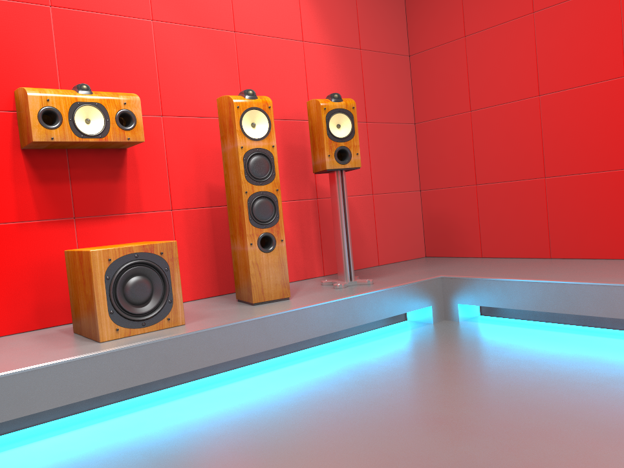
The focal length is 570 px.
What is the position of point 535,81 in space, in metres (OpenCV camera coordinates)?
(1.37, -0.93, 3.50)

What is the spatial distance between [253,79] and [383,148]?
112 cm

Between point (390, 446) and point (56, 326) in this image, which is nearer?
point (390, 446)

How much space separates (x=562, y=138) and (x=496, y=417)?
2.20m

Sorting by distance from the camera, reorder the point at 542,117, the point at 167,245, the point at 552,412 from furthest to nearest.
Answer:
the point at 542,117 > the point at 167,245 > the point at 552,412

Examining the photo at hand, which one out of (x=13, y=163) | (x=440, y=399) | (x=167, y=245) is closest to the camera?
(x=440, y=399)

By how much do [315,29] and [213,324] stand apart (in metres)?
2.20

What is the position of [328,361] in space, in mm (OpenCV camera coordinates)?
(76, 574, 2588)

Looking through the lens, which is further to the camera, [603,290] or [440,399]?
[603,290]

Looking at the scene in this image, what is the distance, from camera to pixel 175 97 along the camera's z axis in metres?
3.09

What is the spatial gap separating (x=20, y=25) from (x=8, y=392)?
169 centimetres

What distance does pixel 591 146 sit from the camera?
328 cm

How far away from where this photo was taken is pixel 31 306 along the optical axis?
263cm

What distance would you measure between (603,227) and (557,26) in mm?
1207

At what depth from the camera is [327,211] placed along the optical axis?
3.73 metres

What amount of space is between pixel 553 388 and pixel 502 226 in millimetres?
1954

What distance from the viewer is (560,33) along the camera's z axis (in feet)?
11.0

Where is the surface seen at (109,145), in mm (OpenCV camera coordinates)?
(-965, -424, 2743)

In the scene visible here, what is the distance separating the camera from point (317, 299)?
278 cm

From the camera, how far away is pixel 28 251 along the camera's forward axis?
8.62 ft

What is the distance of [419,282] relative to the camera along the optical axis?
3091 millimetres

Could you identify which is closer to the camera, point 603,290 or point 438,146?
point 603,290

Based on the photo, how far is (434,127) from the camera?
414 centimetres
